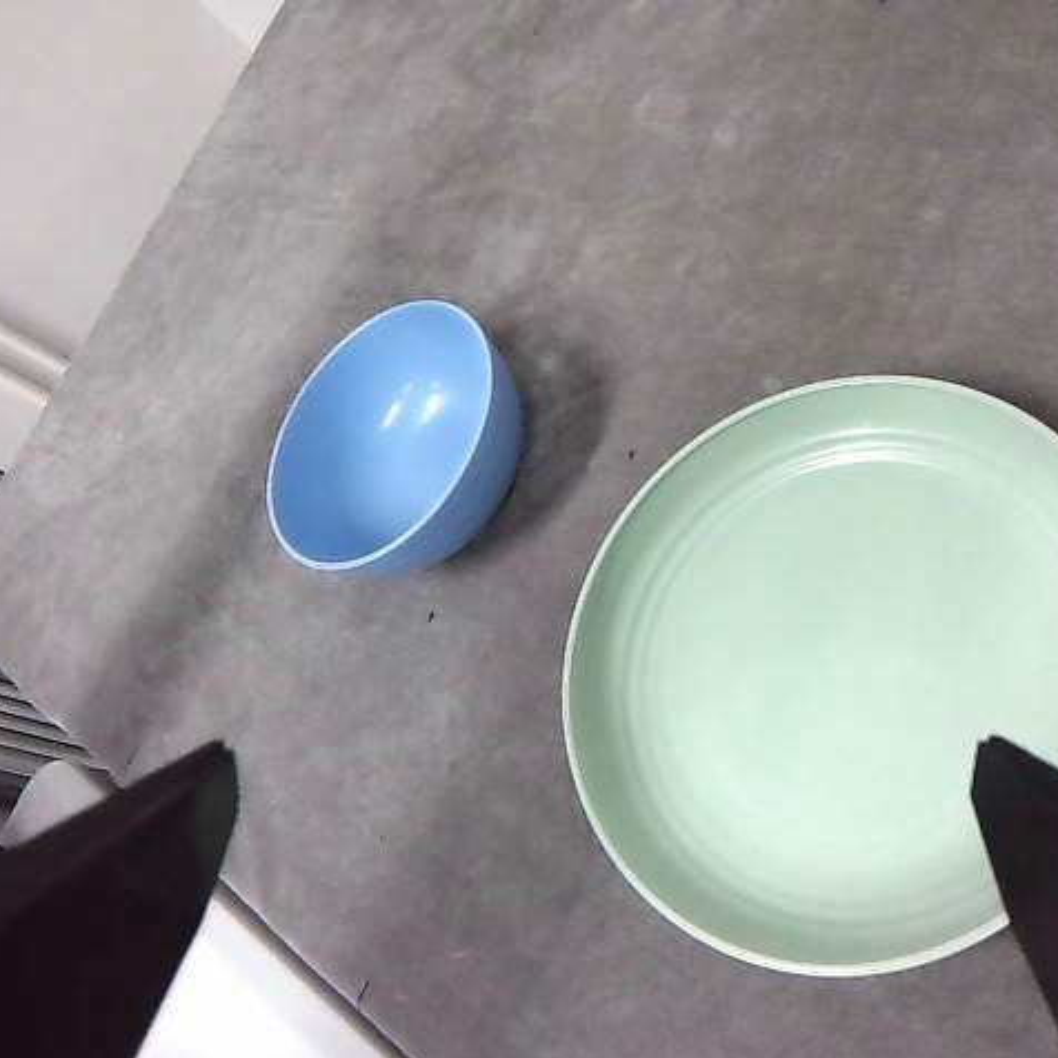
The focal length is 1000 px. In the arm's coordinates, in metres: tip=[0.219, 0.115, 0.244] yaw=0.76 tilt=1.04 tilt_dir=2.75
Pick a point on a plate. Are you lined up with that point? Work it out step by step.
Plate: at (859, 670)
Where the gripper would land, going straight down: (1048, 982)
Offset right in the image ≈ -0.038 m
Offset up in the image ≈ 0.098 m
Image right, in the arm's axes = (cos(yaw), sin(yaw)) = (cos(0.76), sin(0.76)) = (0.725, 0.689)
Image up, in the arm's axes = (-sin(yaw), cos(yaw)) = (-0.689, 0.725)
Move = offset right × image right + offset up × image up = -0.038 × (0.725, 0.689) + 0.098 × (-0.689, 0.725) = (-0.095, 0.045) m
Target = tip + move = (0.219, 0.115) + (-0.095, 0.045) = (0.124, 0.160) m
Length of the move = √((-0.095)² + 0.045²) = 0.105 m
Lined up (within 0.02 m)? 0.105 ≥ 0.02, so no
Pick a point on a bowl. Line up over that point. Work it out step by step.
Bowl: at (392, 436)
Where the gripper would land, going straight down: (1048, 982)
Offset right in the image ≈ -0.255 m
Offset up in the image ≈ 0.264 m
Image right, in the arm's axes = (cos(yaw), sin(yaw)) = (cos(0.76), sin(0.76)) = (0.725, 0.689)
Image up, in the arm's axes = (-sin(yaw), cos(yaw)) = (-0.689, 0.725)
Move = offset right × image right + offset up × image up = -0.255 × (0.725, 0.689) + 0.264 × (-0.689, 0.725) = (-0.367, 0.016) m
Target = tip + move = (0.219, 0.115) + (-0.367, 0.016) = (-0.148, 0.131) m
Length of the move = √((-0.367)² + 0.016²) = 0.367 m
Lined up already (within 0.02 m)? 0.367 ≥ 0.02, so no
